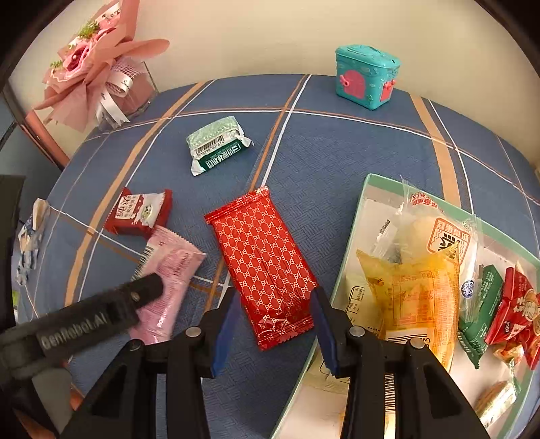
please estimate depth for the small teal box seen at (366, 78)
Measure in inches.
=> 7.5 inches
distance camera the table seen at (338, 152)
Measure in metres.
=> 0.197 metres
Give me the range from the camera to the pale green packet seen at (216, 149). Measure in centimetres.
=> 19.7 centimetres
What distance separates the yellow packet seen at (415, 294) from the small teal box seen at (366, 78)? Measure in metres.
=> 0.267 metres
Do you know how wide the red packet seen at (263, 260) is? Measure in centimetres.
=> 5.5 centimetres
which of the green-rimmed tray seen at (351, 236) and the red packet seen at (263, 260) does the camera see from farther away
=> The red packet
